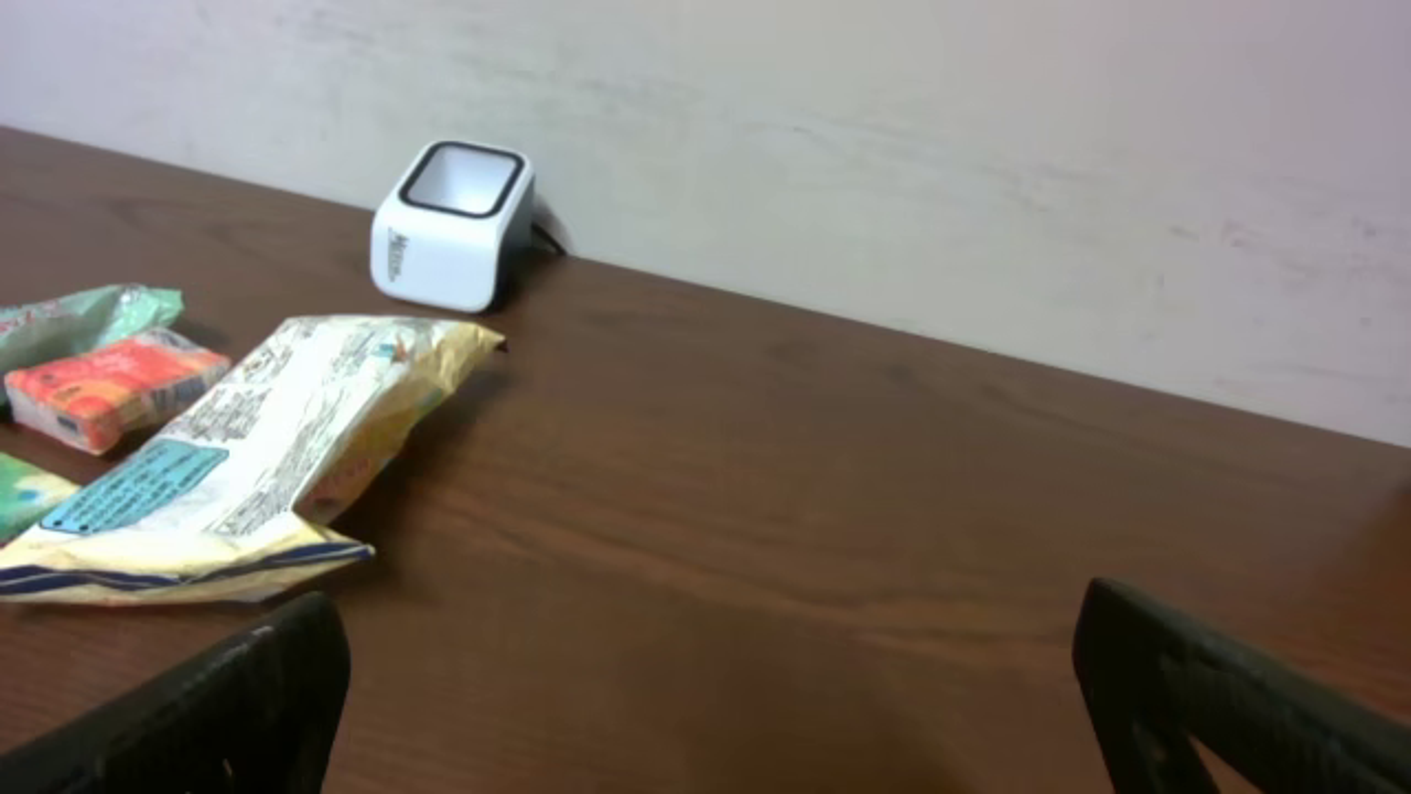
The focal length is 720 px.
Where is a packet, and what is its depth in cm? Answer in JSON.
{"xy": [192, 528], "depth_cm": 24.5}
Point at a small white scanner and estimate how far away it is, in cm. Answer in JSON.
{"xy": [453, 219], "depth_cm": 48.4}
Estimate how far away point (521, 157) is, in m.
0.544
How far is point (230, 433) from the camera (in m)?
0.307
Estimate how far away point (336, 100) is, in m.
0.592
